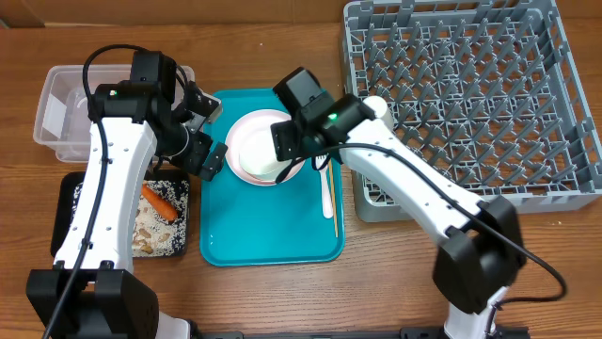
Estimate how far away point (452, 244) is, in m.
0.439
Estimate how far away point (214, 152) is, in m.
0.701
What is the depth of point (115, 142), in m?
0.477
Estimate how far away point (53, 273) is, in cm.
40.3
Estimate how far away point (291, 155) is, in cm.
72.6
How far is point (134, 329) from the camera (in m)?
0.424
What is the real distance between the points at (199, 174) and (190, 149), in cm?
4.4
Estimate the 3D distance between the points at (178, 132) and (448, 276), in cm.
41.2
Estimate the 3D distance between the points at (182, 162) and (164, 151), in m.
0.051
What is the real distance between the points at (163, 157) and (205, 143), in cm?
7.2
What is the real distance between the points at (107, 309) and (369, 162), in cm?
32.3
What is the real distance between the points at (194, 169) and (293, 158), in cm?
16.6
